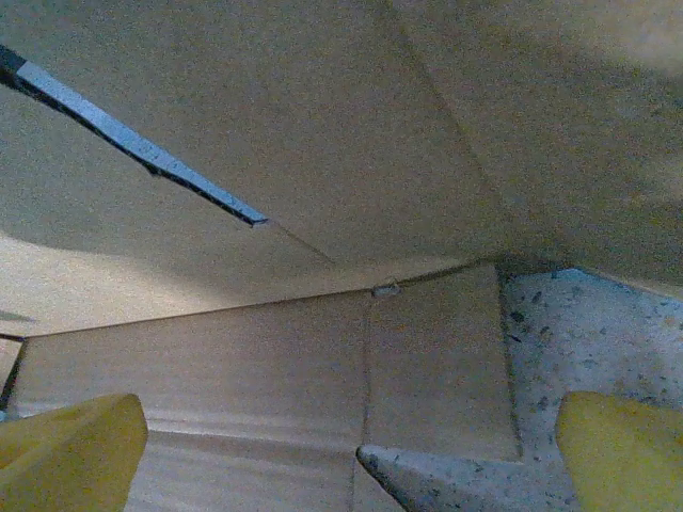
How far does the camera sit from the flat panel located at 267,363? Use a full sentence. Answer: The flat panel located at 267,363 lies at roughly 15.4 centimeters from the camera.
Judging from the image, how far is the flat panel located at 267,363 from pixel 358,316? Use a full sentence. Answer: Measured in 3D, the distance from the flat panel located at 267,363 to pixel 358,316 is 4.2 centimeters.
Please report the distance between the lens and pixel 461,475. Use a full sentence. Answer: From the look of it, pixel 461,475 is 10.7 centimeters from the camera.
Please tell me the depth of pixel 310,458 as seen from the camera. Tell me briefly. Answer: Pixel 310,458 sits 13.3 centimeters from the camera.
Find the depth of pixel 358,316. Tell me briefly. Answer: The z-distance from the camera to pixel 358,316 is 13.7 centimeters.
Between pixel 314,431 and pixel 310,458, how far is it? Use a full sentence. Answer: The actual distance between pixel 310,458 and pixel 314,431 is close to 0.8 centimeters.
